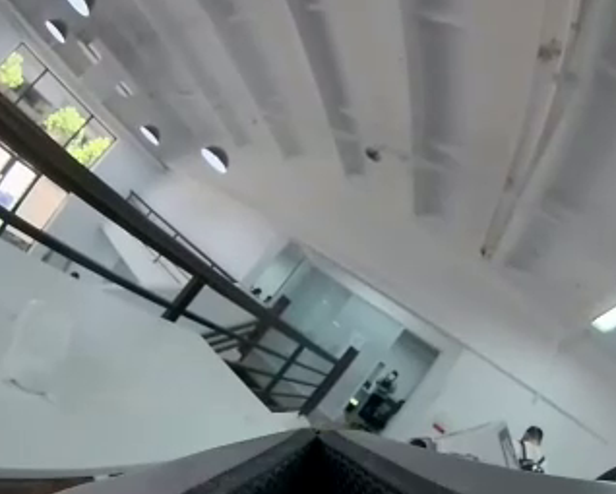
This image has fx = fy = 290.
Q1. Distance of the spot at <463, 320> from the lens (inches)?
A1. Roughly 140.7 inches

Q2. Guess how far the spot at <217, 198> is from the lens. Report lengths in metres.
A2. Roughly 6.166 metres

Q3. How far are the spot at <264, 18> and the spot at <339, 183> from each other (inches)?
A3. Roughly 114.5 inches

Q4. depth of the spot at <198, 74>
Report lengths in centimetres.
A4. Roughly 497.7 centimetres

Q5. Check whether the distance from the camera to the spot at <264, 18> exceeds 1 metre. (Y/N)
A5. Y

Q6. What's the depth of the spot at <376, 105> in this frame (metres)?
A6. Roughly 3.665 metres

